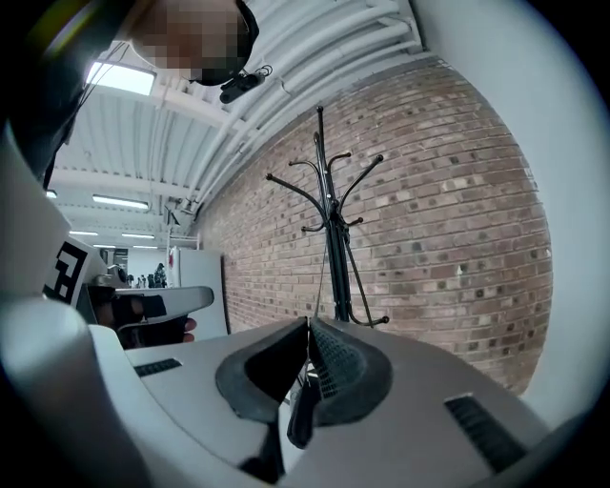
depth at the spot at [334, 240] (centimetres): 43
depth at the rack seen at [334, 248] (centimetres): 43
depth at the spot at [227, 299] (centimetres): 161
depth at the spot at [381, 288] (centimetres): 61
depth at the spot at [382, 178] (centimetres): 63
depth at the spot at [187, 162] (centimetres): 168
